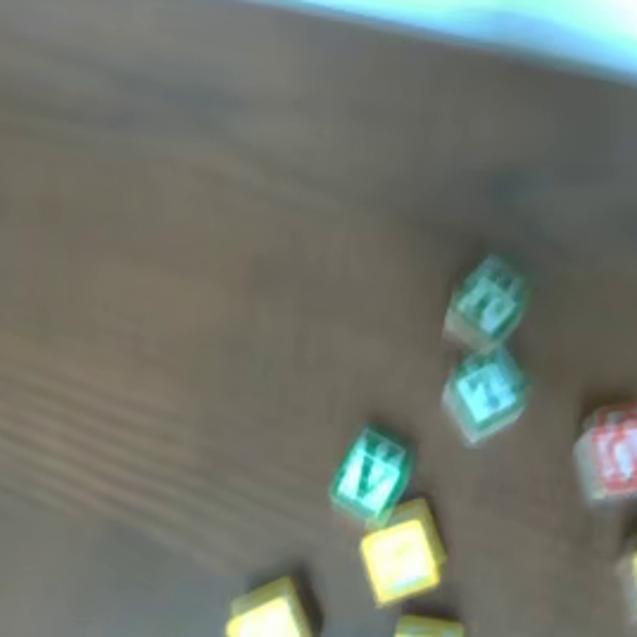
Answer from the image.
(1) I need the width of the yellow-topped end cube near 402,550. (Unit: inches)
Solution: 1.4 in.
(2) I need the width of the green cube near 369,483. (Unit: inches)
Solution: 1.2 in.
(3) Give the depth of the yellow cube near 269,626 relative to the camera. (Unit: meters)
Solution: 0.350 m.
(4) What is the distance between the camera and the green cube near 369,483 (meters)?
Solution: 0.371 m.
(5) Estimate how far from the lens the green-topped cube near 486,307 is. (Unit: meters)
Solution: 0.399 m.
